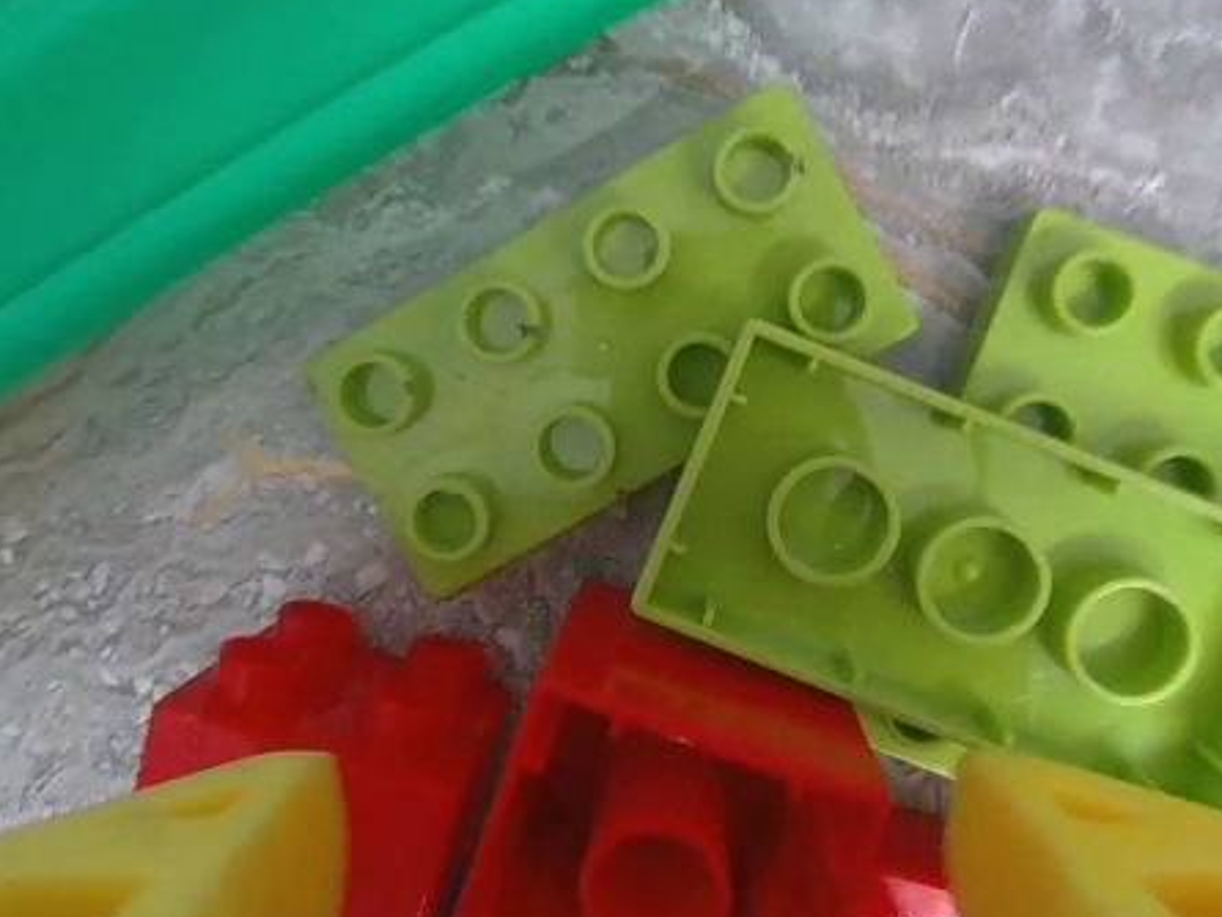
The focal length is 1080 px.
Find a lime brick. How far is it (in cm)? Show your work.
Pixel: (539, 385)
Edges: (365, 479), (849, 204)
Span in the image = sqrt((849 - 365)**2 + (479 - 204)**2) = 557 px
Real span ~ 6.2 cm
Depth = focal length * real span / span in the image = 1080 * 6.2 / 557 = 12.0 cm
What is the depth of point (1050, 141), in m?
0.12
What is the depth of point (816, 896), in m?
0.09
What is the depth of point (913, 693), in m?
0.11
